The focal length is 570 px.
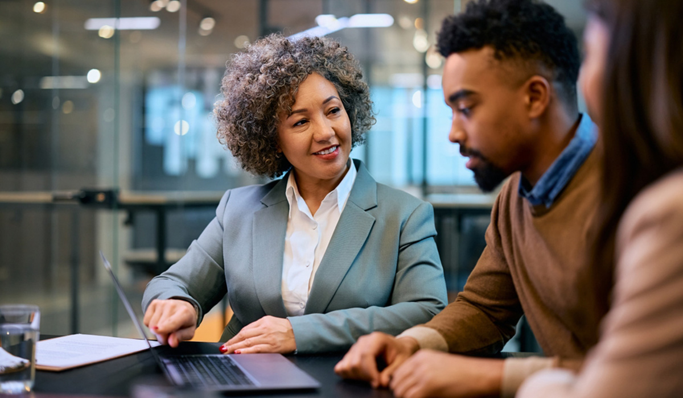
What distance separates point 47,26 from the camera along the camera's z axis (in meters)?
3.53

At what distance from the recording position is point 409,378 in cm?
90

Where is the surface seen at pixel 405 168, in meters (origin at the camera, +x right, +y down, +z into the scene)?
(0.46, -0.22, 4.11)

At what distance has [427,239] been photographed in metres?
1.54

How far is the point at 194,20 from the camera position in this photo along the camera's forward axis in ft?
14.9

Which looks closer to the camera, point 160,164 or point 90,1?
point 90,1

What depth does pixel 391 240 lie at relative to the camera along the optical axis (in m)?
1.51

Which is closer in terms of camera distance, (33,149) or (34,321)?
(34,321)

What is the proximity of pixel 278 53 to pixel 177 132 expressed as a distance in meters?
2.94

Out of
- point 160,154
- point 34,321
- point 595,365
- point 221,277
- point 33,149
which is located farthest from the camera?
point 160,154

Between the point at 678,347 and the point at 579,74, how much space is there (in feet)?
2.02

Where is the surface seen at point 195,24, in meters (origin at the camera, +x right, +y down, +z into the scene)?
(-1.18, -1.41, 4.55)

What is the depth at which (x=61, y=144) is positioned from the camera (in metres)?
3.58

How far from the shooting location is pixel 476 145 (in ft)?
3.26

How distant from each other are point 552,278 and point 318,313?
24.3 inches

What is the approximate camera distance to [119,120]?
3.85 metres

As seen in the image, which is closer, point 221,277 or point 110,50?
point 221,277

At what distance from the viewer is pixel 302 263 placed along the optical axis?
1537 mm

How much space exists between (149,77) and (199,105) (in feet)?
1.54

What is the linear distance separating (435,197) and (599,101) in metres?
3.35

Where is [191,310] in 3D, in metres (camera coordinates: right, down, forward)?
(-0.36, 0.26, 1.34)

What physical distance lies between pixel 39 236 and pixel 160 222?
0.81 meters

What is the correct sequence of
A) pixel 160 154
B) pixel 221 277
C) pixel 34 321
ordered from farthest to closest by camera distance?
pixel 160 154 → pixel 221 277 → pixel 34 321
